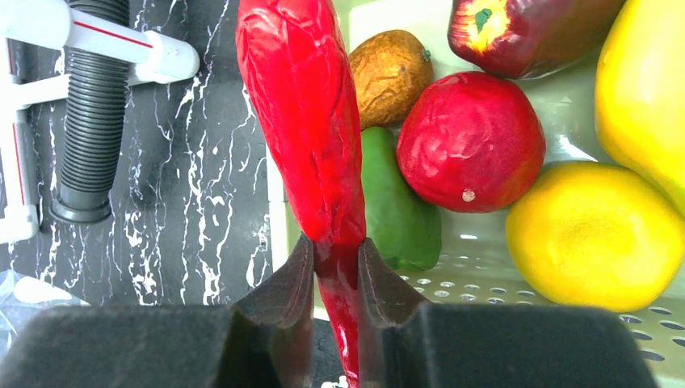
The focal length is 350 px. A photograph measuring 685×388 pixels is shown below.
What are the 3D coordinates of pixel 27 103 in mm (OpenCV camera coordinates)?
(-425, -127, 466)

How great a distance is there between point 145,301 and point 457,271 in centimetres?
36.5

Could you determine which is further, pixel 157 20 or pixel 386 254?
pixel 157 20

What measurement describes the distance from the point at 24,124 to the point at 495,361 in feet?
2.221

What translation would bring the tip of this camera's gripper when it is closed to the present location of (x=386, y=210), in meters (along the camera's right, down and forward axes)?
(0.025, -0.012, 0.037)

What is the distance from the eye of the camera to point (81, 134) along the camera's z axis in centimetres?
32.5

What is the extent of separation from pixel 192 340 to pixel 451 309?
0.080 feet

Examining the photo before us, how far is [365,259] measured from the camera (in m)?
0.113

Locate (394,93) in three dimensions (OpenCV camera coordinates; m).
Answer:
(0.030, -0.061, 0.206)

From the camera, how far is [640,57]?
0.123 metres

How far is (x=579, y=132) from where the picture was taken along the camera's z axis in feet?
0.641

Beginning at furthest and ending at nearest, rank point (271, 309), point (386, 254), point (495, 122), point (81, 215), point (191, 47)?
point (81, 215) > point (191, 47) > point (386, 254) > point (495, 122) > point (271, 309)

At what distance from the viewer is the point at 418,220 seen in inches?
7.65

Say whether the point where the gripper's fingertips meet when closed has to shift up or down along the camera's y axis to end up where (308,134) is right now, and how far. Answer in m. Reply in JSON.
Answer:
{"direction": "up", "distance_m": 0.037}

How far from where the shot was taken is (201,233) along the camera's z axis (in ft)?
1.166

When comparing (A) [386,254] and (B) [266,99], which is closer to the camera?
(B) [266,99]

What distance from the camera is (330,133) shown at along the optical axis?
9.9 centimetres

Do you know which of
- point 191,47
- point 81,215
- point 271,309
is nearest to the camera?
point 271,309

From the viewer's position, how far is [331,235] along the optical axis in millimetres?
121

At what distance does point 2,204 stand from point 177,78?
1.593 feet

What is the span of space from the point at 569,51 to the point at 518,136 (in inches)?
1.60

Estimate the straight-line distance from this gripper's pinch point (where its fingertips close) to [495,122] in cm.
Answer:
8.7

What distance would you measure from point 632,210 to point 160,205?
0.401 metres

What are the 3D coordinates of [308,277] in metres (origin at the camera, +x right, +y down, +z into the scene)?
(-0.010, 0.022, 0.098)

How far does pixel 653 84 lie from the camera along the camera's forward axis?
12.3cm

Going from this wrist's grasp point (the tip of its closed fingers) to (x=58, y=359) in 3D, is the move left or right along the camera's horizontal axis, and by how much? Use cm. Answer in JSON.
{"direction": "left", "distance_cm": 2.3}

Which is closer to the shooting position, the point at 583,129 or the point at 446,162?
the point at 446,162
